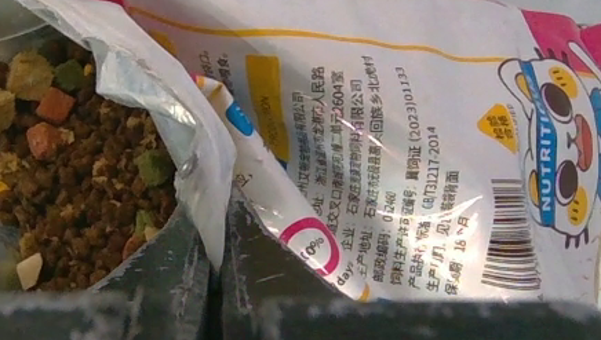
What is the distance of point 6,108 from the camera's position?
0.232 meters

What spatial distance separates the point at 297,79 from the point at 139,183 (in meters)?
0.110

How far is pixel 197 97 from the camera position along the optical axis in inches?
4.59

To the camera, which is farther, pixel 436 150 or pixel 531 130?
pixel 531 130

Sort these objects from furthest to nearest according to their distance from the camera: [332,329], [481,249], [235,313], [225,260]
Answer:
[481,249] > [225,260] > [235,313] > [332,329]

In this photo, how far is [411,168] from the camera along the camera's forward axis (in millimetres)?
168

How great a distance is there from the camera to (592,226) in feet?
0.719

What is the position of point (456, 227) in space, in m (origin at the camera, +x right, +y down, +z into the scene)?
(0.042, 0.016, 0.174)

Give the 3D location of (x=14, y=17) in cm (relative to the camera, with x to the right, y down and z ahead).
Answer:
(-11.0, -5.8, 21.1)

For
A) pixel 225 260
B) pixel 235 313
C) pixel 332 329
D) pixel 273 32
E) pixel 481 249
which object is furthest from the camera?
pixel 481 249

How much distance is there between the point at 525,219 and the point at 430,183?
0.033m

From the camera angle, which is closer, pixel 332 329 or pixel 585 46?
pixel 332 329

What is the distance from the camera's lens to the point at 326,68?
0.519ft

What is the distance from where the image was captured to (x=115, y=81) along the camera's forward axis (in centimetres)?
12.1

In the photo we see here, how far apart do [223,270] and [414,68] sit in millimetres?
103

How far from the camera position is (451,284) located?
0.176 meters

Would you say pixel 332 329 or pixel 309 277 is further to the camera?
pixel 309 277

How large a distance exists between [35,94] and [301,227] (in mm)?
151

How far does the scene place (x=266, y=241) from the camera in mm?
103

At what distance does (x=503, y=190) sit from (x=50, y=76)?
17.8 cm

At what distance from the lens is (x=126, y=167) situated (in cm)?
24.1

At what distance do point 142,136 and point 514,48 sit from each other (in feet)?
0.473

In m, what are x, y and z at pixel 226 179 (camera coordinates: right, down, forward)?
(-0.015, 0.002, 0.114)
